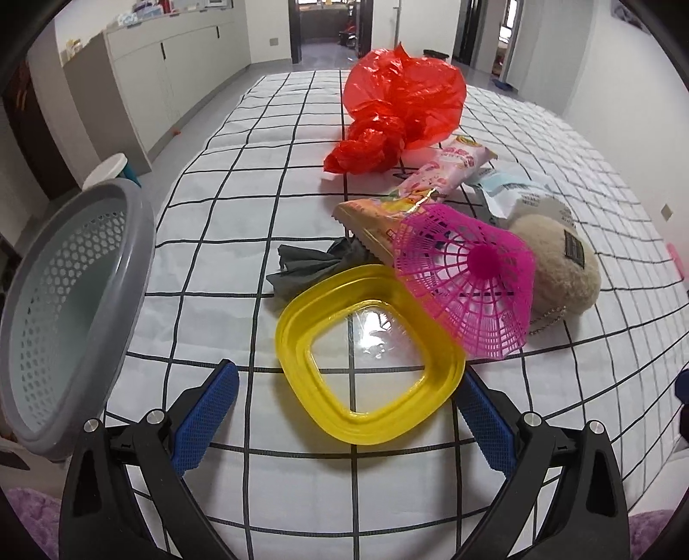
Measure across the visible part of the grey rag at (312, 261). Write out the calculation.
Actual span ~ 4.9 cm
Endpoints: (269, 282), (358, 239)
Span in the image = sqrt((358 - 269)**2 + (282 - 239)**2) = 99 px
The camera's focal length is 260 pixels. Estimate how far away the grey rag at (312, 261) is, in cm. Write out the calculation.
Distance = focal length * actual span / span in the image = 260 * 4.9 / 99 = 12.9 cm
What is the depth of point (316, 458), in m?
0.10
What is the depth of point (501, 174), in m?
0.15
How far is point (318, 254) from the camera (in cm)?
13.3
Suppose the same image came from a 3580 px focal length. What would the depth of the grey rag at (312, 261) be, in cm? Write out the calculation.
Distance = focal length * actual span / span in the image = 3580 * 4.9 / 99 = 177.2 cm
